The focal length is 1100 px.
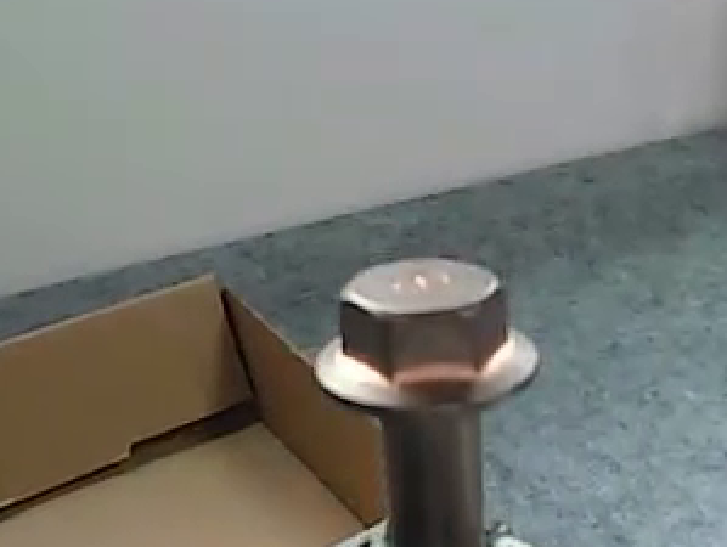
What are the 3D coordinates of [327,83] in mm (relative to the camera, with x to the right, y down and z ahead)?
(-17, -90, 543)

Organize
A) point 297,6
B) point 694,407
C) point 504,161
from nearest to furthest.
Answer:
point 694,407
point 297,6
point 504,161

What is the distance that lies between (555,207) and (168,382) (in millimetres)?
254

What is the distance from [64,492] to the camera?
1.280 ft

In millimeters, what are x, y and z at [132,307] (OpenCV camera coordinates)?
(-81, 13, 398)

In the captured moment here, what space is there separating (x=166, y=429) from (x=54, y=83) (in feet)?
0.554

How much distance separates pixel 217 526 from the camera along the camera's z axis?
0.372 m

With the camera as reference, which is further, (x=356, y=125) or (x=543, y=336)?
(x=356, y=125)

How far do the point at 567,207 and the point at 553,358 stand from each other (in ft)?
0.468

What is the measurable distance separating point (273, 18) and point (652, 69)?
0.757 ft

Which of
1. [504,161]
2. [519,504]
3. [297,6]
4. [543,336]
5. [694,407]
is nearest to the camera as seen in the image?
[519,504]

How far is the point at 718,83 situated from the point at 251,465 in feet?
1.319

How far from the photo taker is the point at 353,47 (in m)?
0.540

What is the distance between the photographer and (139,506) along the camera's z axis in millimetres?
382

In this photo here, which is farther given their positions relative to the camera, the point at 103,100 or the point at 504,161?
the point at 504,161

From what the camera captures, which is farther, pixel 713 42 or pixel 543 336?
pixel 713 42

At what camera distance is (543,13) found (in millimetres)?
579

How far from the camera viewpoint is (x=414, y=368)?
0.331 feet

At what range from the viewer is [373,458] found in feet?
1.146

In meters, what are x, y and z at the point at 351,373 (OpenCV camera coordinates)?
(-0.001, 0.009, 0.104)

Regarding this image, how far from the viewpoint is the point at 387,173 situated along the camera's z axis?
578 mm

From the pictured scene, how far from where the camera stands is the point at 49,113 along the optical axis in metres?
0.494

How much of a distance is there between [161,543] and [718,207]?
351 mm
